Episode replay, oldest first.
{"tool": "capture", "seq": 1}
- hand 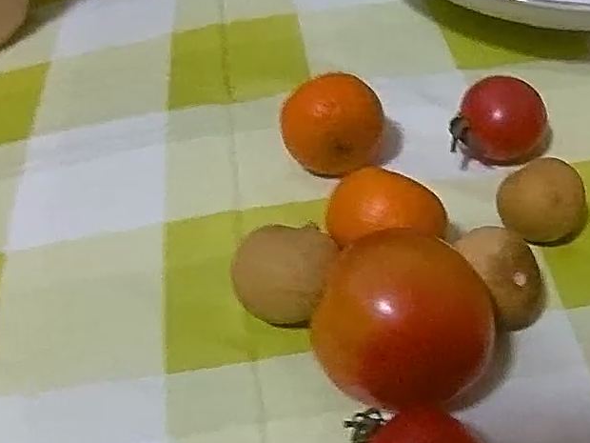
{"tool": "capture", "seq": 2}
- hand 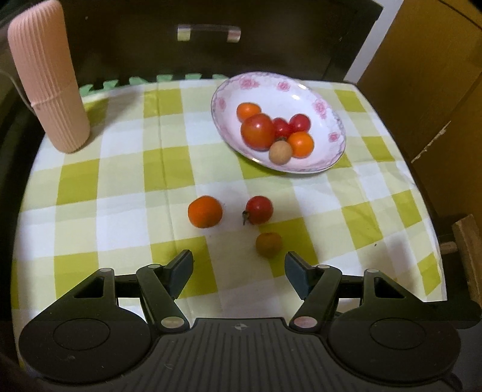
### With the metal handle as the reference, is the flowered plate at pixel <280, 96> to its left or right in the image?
right

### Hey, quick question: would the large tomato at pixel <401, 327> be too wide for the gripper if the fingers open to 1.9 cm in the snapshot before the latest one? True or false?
true

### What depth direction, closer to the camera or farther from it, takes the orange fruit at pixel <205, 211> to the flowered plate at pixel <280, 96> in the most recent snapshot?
farther

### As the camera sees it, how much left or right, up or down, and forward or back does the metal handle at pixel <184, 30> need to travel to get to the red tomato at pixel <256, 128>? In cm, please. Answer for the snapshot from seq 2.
right by 9.5 cm, down by 15.4 cm, forward by 0.5 cm

